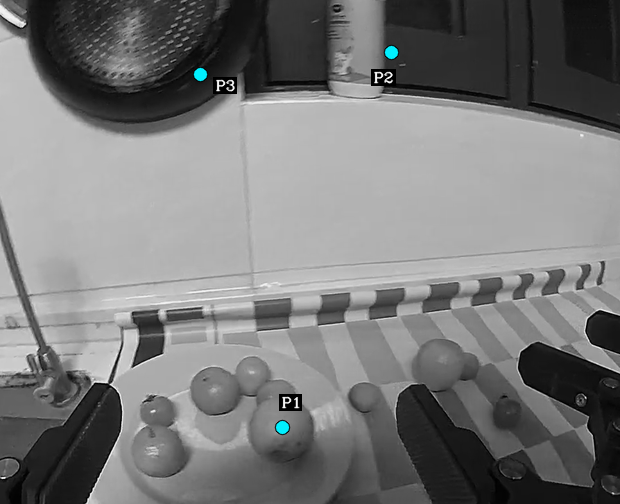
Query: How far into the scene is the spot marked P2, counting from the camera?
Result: approx. 427 mm
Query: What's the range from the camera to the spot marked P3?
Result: approx. 305 mm
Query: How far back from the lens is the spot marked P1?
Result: approx. 252 mm
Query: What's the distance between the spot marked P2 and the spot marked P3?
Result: approx. 244 mm
